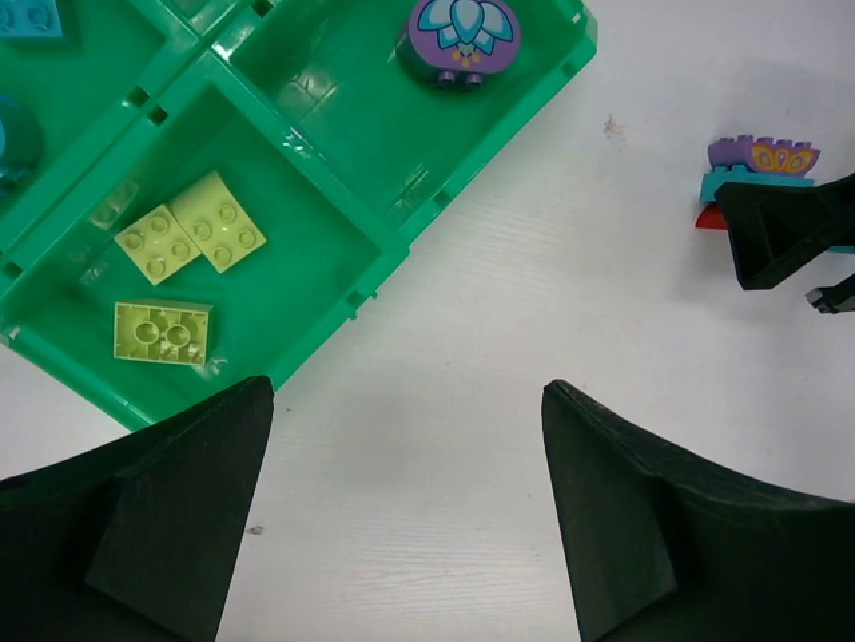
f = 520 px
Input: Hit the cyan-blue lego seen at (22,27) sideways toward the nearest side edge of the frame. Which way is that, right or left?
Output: left
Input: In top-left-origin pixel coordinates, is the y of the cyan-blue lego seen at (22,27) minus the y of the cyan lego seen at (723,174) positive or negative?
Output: negative
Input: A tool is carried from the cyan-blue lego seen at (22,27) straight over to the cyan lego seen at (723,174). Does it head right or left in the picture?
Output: right
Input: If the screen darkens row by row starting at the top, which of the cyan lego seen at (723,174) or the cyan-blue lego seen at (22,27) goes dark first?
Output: the cyan-blue lego
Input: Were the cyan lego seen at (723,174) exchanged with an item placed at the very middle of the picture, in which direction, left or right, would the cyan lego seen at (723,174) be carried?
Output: left
